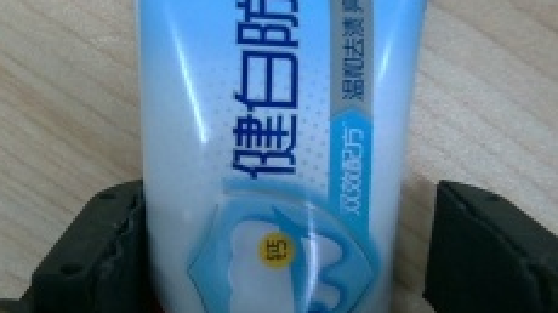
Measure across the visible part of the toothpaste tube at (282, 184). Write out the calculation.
Real size ≈ 3.9 cm
Opposite edges: (146, 184), (399, 184)
Apparent size = 399 − 146 = 253 px
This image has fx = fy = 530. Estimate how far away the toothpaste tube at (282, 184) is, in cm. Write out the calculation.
Distance from the camera = focal length × real size / apparent size = 530 × 3.9 / 253 = 8.2 cm
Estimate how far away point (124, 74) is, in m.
0.104
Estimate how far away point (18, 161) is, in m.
0.106
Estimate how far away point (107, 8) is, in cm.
10.3
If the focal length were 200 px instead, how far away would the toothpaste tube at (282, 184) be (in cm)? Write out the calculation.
Distance from the camera = focal length × real size / apparent size = 200 × 3.9 / 253 = 3.1 cm
